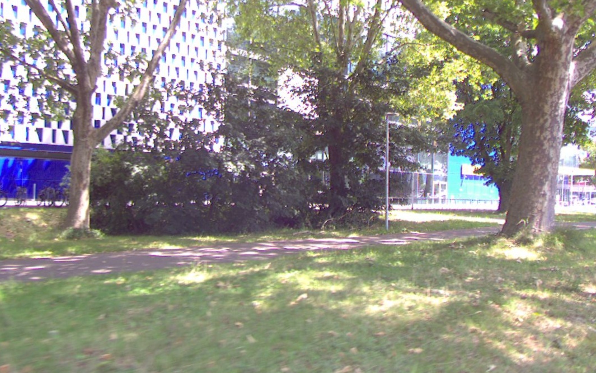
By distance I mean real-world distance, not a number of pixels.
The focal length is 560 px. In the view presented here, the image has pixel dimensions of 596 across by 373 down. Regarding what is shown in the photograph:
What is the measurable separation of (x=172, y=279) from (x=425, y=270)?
12.2ft

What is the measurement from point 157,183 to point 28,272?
11112 mm

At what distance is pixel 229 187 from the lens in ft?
66.4

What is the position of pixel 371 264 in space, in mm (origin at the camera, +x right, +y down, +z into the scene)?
(1196, 1229, 9204)

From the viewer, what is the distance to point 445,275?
7.95 m

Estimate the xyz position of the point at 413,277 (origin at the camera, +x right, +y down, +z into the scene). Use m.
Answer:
(1.55, 1.18, 7.61)

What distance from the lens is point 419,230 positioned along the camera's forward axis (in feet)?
73.7

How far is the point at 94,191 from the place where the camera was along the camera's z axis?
22.1m

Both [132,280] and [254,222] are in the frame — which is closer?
[132,280]

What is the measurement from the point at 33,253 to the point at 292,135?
10794mm

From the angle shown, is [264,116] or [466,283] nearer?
[466,283]

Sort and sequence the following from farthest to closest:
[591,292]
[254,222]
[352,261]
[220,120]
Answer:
1. [254,222]
2. [220,120]
3. [352,261]
4. [591,292]

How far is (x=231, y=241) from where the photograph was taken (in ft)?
54.2

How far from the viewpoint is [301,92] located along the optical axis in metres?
25.8

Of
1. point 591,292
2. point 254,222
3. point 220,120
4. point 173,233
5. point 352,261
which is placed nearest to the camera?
point 591,292

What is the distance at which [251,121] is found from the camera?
21901mm

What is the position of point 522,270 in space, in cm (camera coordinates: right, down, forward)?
(336, 122, 860)

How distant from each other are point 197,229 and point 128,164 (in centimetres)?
367

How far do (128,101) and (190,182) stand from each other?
4.17 m

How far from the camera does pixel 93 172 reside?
20526 mm

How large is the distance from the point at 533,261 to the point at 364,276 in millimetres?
3460

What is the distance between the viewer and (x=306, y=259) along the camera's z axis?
10.7 metres

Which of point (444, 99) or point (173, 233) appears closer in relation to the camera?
point (173, 233)
